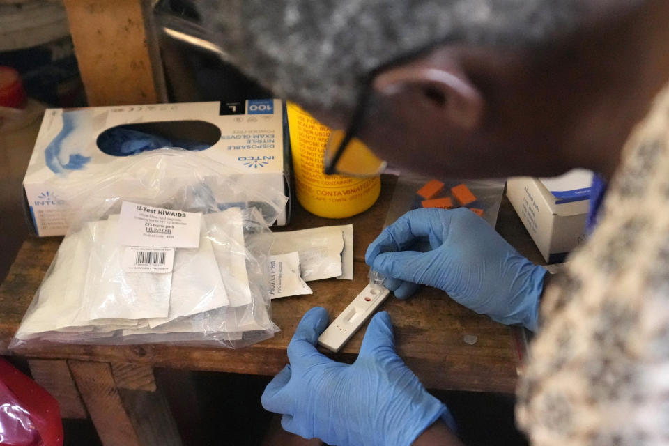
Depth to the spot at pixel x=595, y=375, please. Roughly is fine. It's roughly 47 cm from the lens.
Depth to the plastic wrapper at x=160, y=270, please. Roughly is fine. It's roughly 75 cm from the lens.
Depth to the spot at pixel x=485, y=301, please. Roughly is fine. It's roughly 73 cm from the lens.
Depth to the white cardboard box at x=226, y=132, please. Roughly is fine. It's roughly 84 cm from the lens.
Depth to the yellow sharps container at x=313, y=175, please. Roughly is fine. It's roughly 82 cm from the lens.
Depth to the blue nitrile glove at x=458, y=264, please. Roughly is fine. It's roughly 74 cm from the lens.
